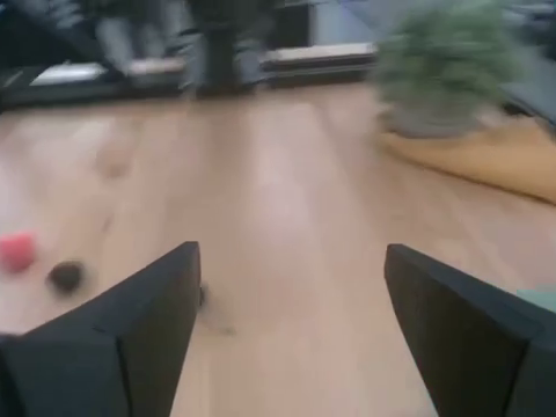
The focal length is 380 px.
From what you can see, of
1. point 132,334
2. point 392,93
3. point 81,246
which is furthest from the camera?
point 392,93

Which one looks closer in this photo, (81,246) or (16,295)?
(16,295)

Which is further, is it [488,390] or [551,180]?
[551,180]

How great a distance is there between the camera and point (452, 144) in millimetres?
405

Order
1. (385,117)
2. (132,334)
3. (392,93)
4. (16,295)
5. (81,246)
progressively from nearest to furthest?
(132,334) < (16,295) < (81,246) < (392,93) < (385,117)

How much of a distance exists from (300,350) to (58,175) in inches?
13.39

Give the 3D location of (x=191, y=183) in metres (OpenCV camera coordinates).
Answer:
(-0.093, -0.027, 0.397)

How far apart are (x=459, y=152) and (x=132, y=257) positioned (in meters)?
0.339

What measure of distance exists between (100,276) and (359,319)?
0.206 meters

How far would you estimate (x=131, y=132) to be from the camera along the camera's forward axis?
48.9 centimetres

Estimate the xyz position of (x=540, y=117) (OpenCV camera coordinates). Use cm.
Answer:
(31.1, -10.8, 45.8)

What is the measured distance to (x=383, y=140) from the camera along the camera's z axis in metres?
0.436

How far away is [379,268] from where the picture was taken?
0.996 feet

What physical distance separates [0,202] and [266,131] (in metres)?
0.314

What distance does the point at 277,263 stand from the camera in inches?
12.15

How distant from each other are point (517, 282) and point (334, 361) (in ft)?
0.520

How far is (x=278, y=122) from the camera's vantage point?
1.649 feet

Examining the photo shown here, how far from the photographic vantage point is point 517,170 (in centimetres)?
37.0

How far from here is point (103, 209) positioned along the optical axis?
366 mm

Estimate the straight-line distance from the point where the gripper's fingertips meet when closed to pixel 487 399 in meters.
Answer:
0.055

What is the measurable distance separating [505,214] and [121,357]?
0.373m

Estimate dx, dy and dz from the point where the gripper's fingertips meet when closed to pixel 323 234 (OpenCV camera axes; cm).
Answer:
(3.6, 0.5, 22.5)

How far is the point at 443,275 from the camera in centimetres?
8.8

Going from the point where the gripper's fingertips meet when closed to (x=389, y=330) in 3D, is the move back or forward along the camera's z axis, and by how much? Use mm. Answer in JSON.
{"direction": "forward", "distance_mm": 151}

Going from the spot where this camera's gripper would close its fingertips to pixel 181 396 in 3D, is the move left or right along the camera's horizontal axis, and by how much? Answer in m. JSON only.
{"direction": "left", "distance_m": 0.063}

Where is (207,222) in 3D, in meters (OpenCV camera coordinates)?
(-0.066, 0.013, 0.347)
